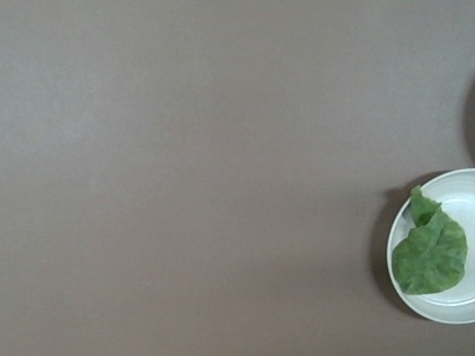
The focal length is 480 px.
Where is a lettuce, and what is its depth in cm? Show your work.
Position in the image: (428, 250)
Edge pixels: (418, 294), (445, 212)
Span in the image = √((445 - 418)² + (294 - 212)²) = 86 px
True span ≈ 10.8 cm
Distance from the camera = focal length · true span / span in the image = 480 · 10.8 / 86 = 60.3 cm
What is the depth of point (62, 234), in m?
0.609
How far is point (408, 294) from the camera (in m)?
0.613
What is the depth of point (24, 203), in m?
0.601
